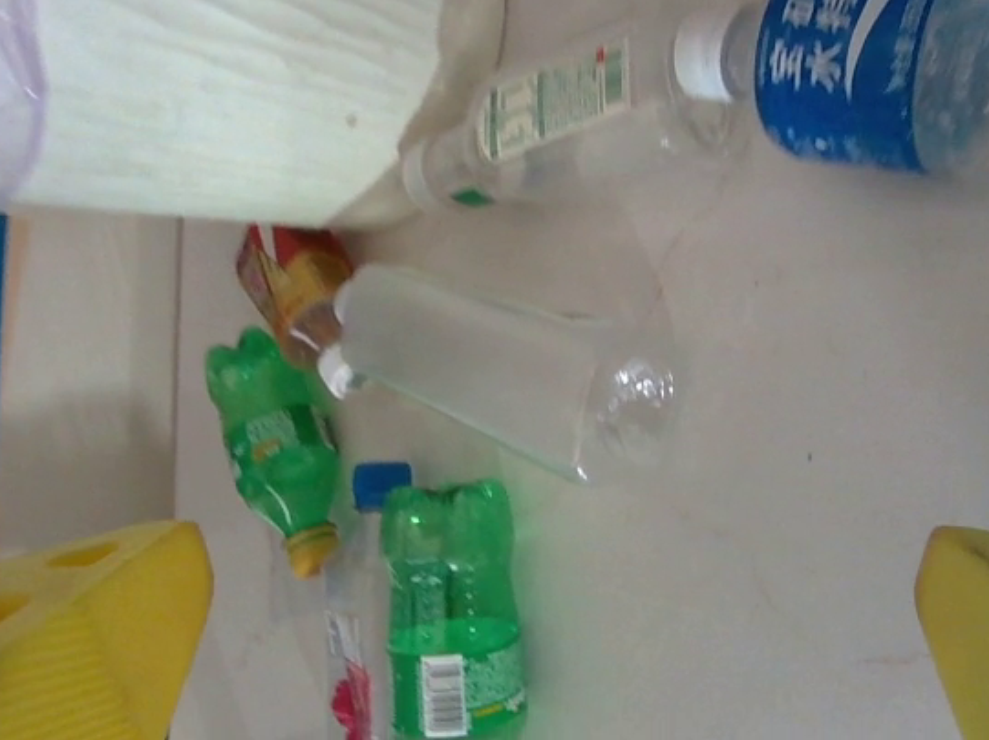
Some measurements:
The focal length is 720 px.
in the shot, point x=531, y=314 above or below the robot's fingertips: Above.
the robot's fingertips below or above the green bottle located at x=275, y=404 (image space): Below.
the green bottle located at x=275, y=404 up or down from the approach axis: Down.
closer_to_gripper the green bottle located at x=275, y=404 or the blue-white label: The blue-white label.
